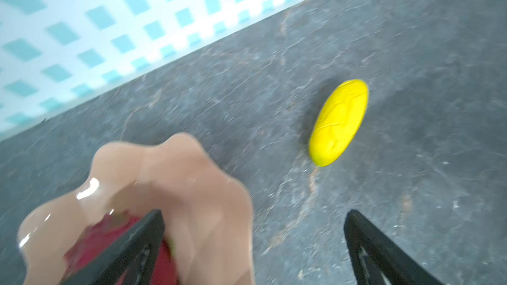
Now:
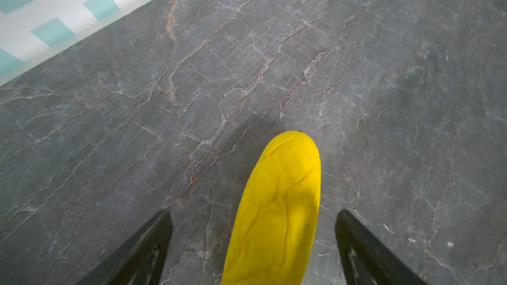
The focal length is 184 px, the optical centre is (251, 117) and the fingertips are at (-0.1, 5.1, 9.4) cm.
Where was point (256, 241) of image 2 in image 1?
[333, 115]
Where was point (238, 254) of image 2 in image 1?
[320, 121]
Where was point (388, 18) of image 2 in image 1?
[427, 36]
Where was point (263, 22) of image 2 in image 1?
[339, 31]
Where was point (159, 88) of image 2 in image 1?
[276, 58]
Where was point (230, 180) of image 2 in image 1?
[312, 106]
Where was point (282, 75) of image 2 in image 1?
[348, 60]
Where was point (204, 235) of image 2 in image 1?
[297, 127]
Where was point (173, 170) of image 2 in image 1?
[283, 96]
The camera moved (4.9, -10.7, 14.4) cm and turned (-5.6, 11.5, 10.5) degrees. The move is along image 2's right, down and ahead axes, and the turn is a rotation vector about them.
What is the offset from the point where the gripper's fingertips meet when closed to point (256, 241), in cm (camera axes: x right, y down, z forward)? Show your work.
Match in image 1: (333, 115)
Lens distortion: small
With the camera's turn undone = (333, 115) rotated by (5.6, -11.5, -10.5) degrees = (289, 87)
Shift in y = 87 - 241 = -154 px
Pixels from centre = 87 - 117 = -30 px
Depth = (focal length · move down - pixels from centre · move ahead) / shift = (184 · (-10.7) - (-30) · 14.4) / (-154) = (-1968.8 - (-432)) / (-154) = -1536.8 / (-154) = 10.0 cm
Right of the camera ≈ 0.3 cm
Down from the camera ≈ 6.3 cm
Offset = (right, down, depth) - fingertips = (0.3, 6.3, 10.0) - (-0.1, 5.1, 9.4) = (0.4, 1.2, 0.6) cm
Between the fingers? maybe
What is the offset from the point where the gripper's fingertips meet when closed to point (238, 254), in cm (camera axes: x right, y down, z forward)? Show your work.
Match in image 1: (320, 121)
Lens distortion: small
With the camera's turn undone = (320, 121) rotated by (5.6, -11.5, -10.5) degrees = (279, 94)
Shift in y = 94 - 254 = -160 px
Pixels from centre = 94 - 117 = -23 px
Depth = (focal length · move down - pixels from centre · move ahead) / shift = (184 · (-10.7) - (-23) · 14.4) / (-160) = (-1968.8 - (-331.2)) / (-160) = -1637.6 / (-160) = 10.2 cm
Right of the camera ≈ -0.8 cm
Down from the camera ≈ 7.1 cm
Offset = (right, down, depth) - fingertips = (-0.8, 7.1, 10.2) - (-0.1, 5.1, 9.4) = (-0.7, 2.0, 0.8) cm
Between the fingers? no
